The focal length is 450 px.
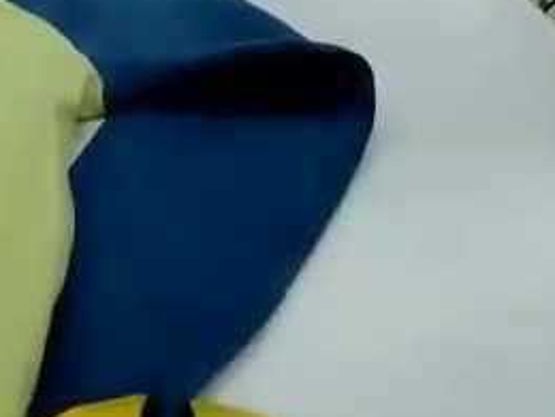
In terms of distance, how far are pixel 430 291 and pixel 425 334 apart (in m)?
0.016

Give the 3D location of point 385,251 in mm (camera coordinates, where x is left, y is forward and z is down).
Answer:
(-39, 156, 15)

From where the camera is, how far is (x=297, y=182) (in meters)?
0.162

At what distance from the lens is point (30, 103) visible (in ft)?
0.547

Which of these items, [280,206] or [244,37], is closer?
[280,206]

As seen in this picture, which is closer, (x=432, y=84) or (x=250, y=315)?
(x=250, y=315)

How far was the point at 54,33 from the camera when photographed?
208 millimetres

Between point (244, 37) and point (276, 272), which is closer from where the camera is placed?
point (276, 272)

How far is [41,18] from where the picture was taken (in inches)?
8.61

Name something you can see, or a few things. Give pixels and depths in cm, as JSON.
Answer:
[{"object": "blue sleeve", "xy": [197, 199], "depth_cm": 15.1}]

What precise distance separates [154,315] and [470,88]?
197 mm

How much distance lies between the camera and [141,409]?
9.2 centimetres

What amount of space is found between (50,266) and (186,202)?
0.165 ft

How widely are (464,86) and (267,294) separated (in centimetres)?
16.4

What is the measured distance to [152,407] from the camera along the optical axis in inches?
3.71

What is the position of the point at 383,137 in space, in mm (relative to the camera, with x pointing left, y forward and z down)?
(-47, 190, -29)

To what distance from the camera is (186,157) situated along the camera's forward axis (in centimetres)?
16.3

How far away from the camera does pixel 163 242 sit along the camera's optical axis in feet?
0.457
